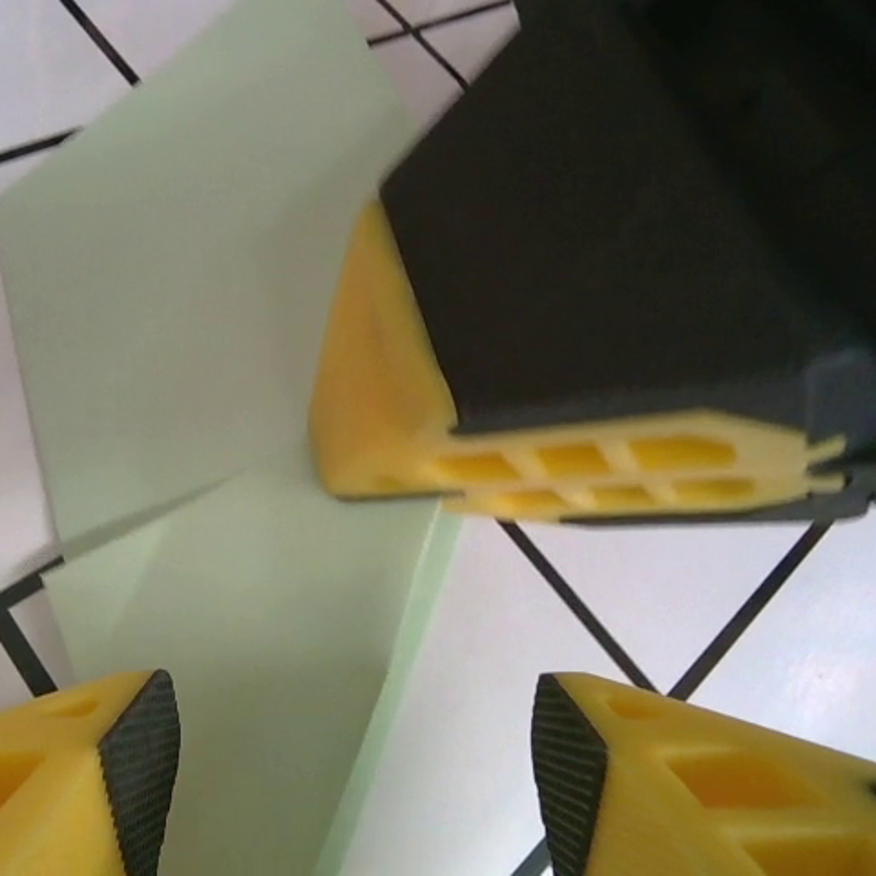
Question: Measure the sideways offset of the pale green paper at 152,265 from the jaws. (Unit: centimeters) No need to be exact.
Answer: 5 cm to the left

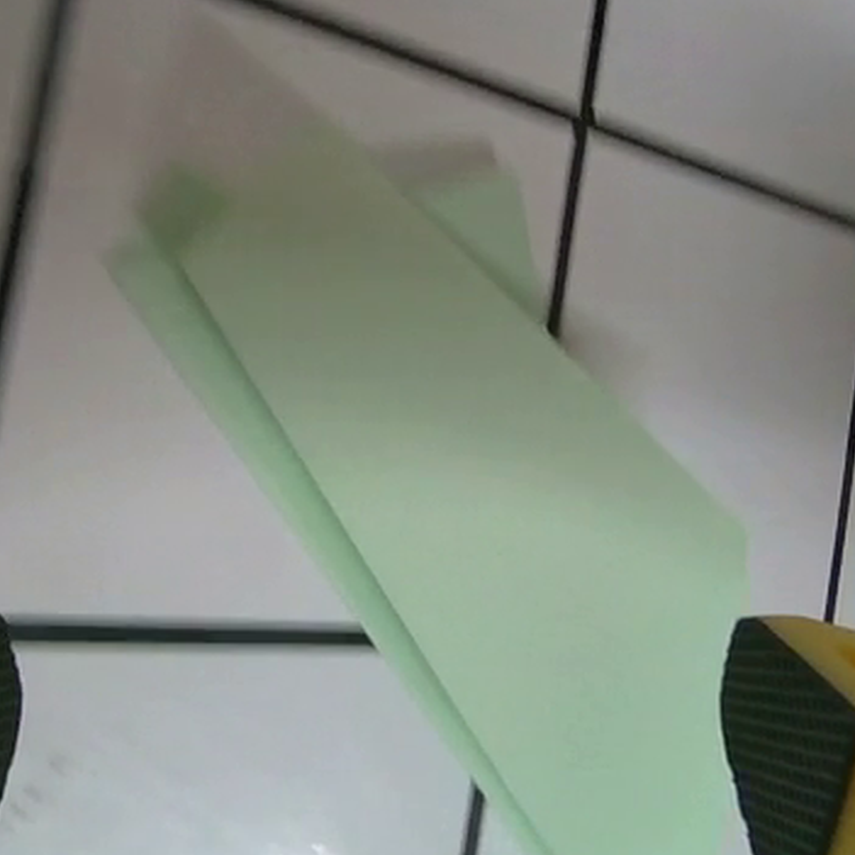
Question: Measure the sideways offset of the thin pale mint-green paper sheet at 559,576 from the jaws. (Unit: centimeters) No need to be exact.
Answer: 4 cm to the right

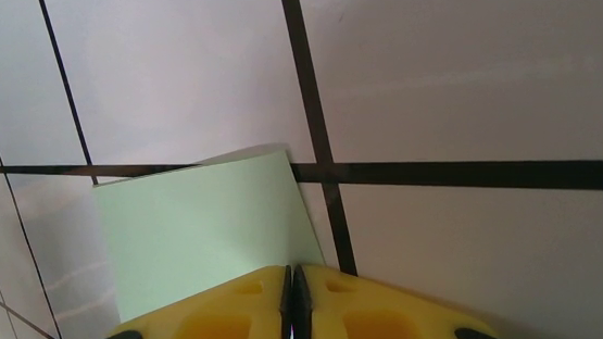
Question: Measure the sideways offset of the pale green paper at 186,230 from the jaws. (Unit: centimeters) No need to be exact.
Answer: 3 cm to the left

